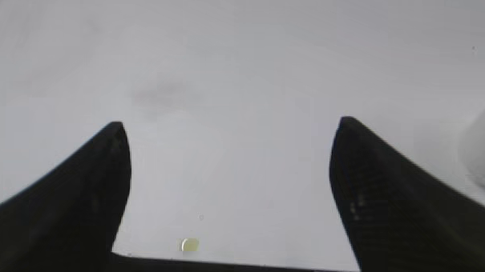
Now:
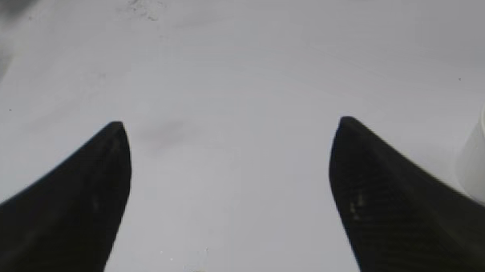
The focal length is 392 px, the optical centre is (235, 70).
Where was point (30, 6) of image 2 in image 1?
out of view
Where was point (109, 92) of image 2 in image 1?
[103, 47]
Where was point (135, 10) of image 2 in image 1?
out of view
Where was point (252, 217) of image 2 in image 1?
[250, 189]
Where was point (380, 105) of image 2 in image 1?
[389, 80]
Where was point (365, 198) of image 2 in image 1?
on the gripper
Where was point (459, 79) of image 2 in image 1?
[473, 57]
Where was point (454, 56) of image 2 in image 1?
[471, 32]
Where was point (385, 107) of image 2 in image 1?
[394, 83]
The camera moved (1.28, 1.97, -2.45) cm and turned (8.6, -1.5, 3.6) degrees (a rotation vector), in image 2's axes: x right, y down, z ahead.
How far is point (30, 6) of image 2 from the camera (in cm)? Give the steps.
Same point in image 1: out of view, so can't triangulate
Depth by eye ~ 49.7 cm
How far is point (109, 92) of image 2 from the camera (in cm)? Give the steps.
Same point in image 1: (103, 47)
Lens distortion: small
Corrected for the turn = (103, 47) rotated by (-8.6, 1.5, -3.6) degrees = (115, 114)
Disparity in y = 114 - 92 = 22 px
Pixels from centre = 114 - 70 = 44 px
Depth = (focal length * move down - pixels from centre * move ahead) / disparity = (392 * 1.97 - 44 * (-2.45)) / 22 = (772.24 - (-107.8)) / 22 = 880.04 / 22 = 40.0 cm
